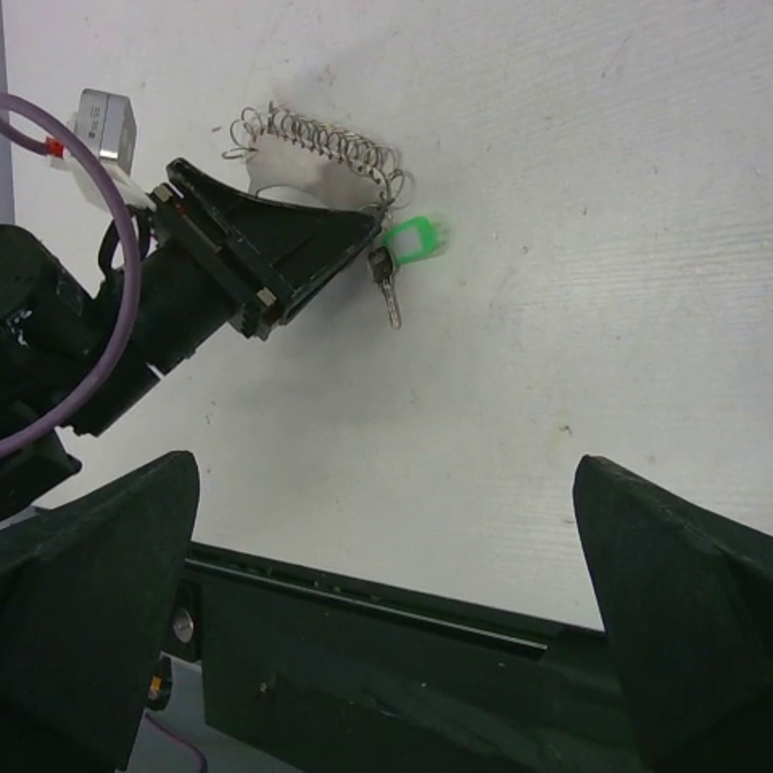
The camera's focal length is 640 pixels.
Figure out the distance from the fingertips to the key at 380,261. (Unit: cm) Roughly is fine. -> 27 centimeters
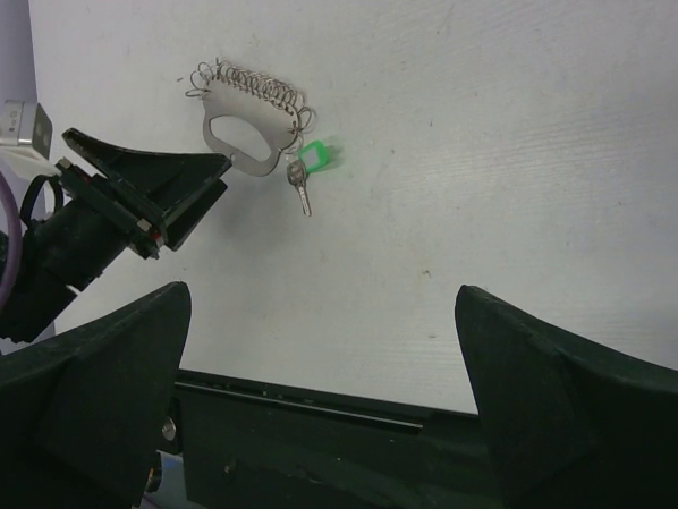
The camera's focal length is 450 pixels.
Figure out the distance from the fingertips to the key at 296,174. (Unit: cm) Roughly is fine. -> 28 centimeters
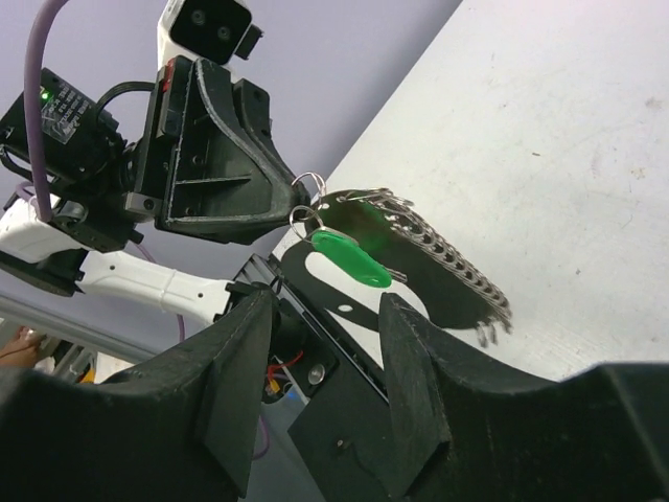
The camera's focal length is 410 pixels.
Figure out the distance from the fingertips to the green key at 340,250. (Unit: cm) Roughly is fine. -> 3 centimeters
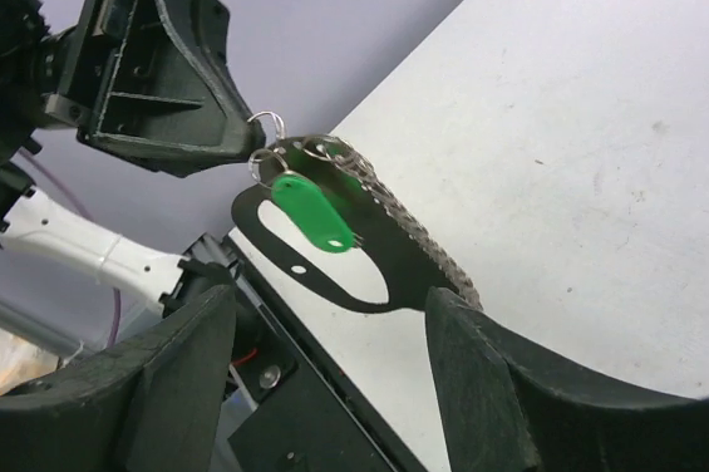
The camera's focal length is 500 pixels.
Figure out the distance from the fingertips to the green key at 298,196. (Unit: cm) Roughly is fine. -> 6 centimeters
